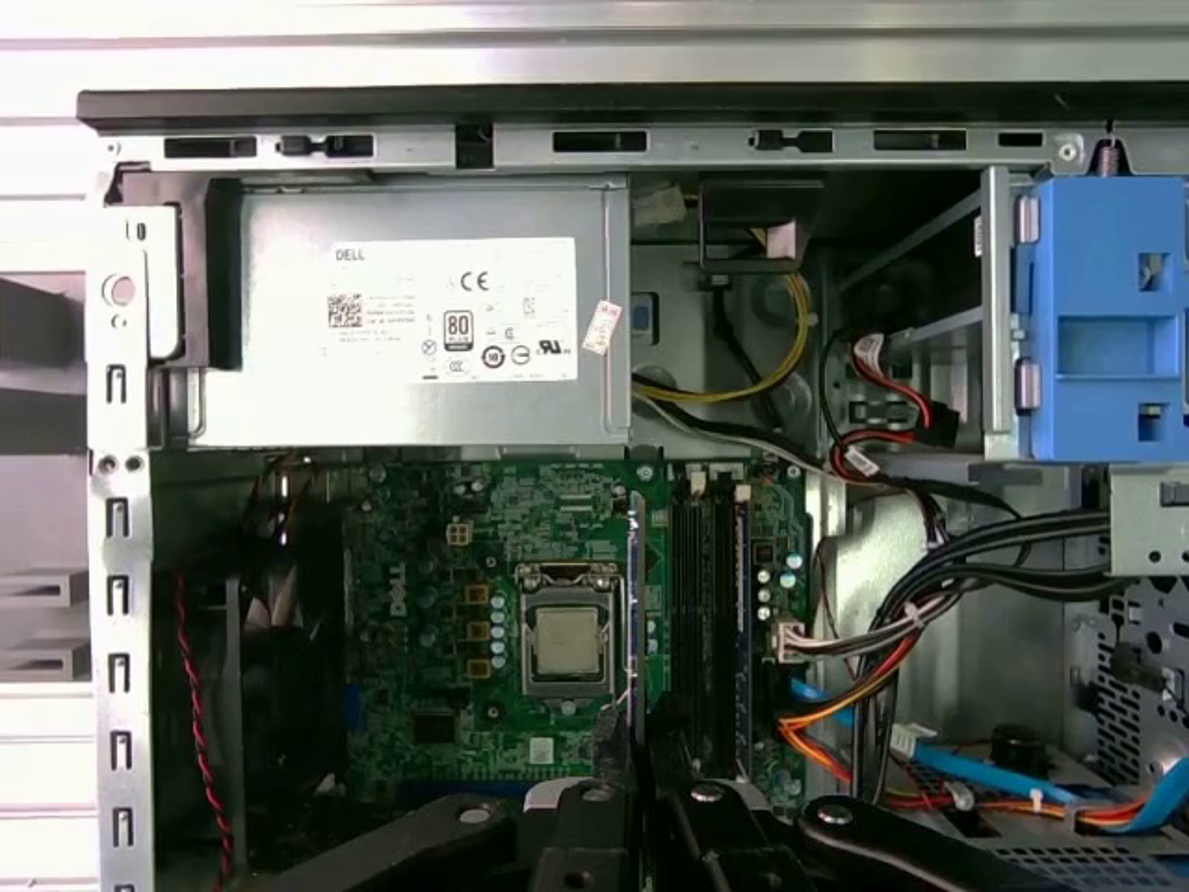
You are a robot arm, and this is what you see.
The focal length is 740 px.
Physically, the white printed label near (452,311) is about 3 inches in length.
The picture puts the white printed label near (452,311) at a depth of 9 inches.
